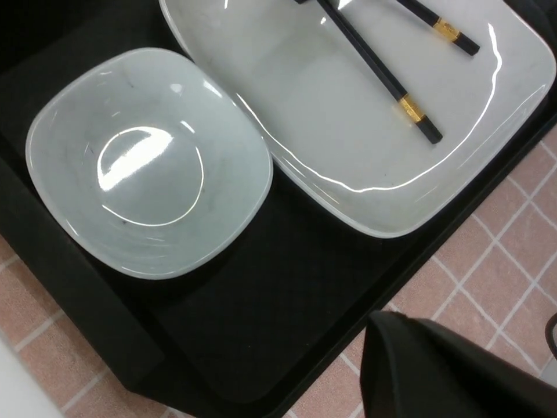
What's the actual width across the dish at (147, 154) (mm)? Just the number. 127
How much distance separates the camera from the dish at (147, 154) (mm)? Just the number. 322
